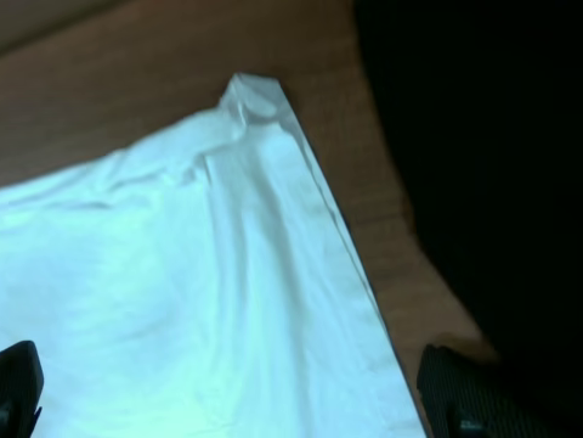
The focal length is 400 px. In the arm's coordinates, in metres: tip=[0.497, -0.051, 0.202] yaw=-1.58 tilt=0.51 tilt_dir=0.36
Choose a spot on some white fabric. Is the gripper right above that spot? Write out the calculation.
White fabric: pixel (162, 260)
Where the gripper would land: (293, 274)
Gap right in the image ≈ -0.111 m
Gap up in the image ≈ 0.008 m
Image right, in the arm's axes = (cos(yaw), sin(yaw)) = (cos(-1.58), sin(-1.58)) = (-0.009, -1.000)
Image up, in the arm's axes = (-sin(yaw), cos(yaw)) = (1.000, -0.009)
Move = gap right × image right + gap up × image up = -0.111 × (-0.009, -1.000) + 0.008 × (1.000, -0.009) = (0.009, 0.111) m
Goal = tip + move = (0.497, -0.051) + (0.009, 0.111) = (0.506, 0.060) m
Distance to move = √(0.009² + 0.111²) = 0.111 m
Lined up (within 0.02 m)? 0.111 ≥ 0.02, so no
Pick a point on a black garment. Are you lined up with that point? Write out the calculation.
Black garment: pixel (499, 74)
Where the gripper would land: (293, 274)
Gap right in the image ≈ 0.144 m
Gap up in the image ≈ 0.144 m
Image right, in the arm's axes = (cos(yaw), sin(yaw)) = (cos(-1.58), sin(-1.58)) = (-0.009, -1.000)
Image up, in the arm's axes = (-sin(yaw), cos(yaw)) = (1.000, -0.009)
Move = gap right × image right + gap up × image up = 0.144 × (-0.009, -1.000) + 0.144 × (1.000, -0.009) = (0.143, -0.145) m
Goal = tip + move = (0.497, -0.051) + (0.143, -0.145) = (0.640, -0.196) m
Distance to move = √(0.143² + (-0.145)²) = 0.204 m
Lined up (within 0.02 m)? 0.204 ≥ 0.02, so no
